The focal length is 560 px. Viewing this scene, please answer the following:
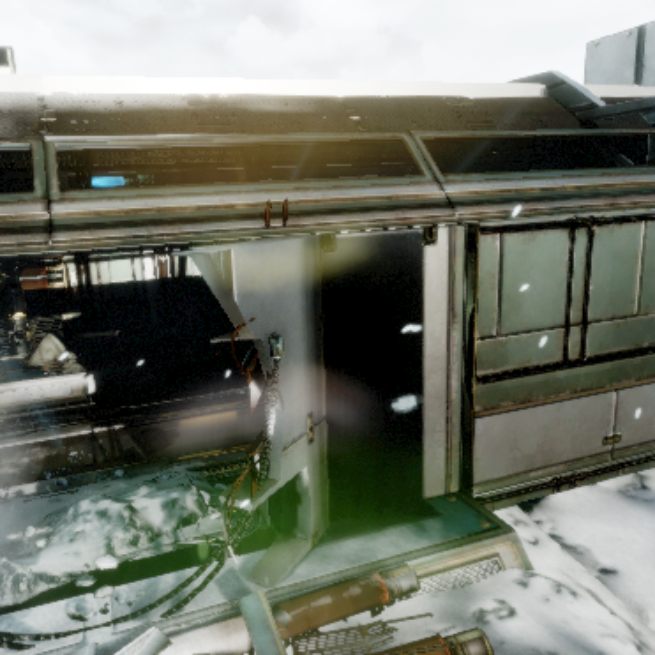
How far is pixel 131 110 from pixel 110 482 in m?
4.47

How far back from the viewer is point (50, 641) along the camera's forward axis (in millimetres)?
3891

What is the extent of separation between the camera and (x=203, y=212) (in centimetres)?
465

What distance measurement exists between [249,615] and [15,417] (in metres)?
7.13

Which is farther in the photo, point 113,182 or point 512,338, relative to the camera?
point 113,182

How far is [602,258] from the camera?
5883 millimetres

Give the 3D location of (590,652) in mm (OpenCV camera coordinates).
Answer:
(1804, 2253, 4130)

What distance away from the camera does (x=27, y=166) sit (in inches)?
330

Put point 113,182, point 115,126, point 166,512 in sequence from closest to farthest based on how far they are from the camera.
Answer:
point 166,512, point 115,126, point 113,182

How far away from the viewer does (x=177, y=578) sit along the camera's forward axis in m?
4.58

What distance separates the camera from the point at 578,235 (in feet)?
18.7

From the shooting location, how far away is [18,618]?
410 centimetres

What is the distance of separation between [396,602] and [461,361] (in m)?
2.26

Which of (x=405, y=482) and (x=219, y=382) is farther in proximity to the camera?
(x=219, y=382)

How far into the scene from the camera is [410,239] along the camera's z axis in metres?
5.12

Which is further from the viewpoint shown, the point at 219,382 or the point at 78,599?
the point at 219,382

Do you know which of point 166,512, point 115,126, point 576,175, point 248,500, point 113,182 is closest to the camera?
point 248,500

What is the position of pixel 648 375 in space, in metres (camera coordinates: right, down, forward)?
(3.45, 0.51, 6.49)

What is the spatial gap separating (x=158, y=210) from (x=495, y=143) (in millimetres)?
7277

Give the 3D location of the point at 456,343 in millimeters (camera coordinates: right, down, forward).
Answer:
(1209, 147, 5551)

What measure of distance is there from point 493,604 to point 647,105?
21.2 ft

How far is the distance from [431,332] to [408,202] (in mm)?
1249

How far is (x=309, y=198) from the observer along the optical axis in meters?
5.08
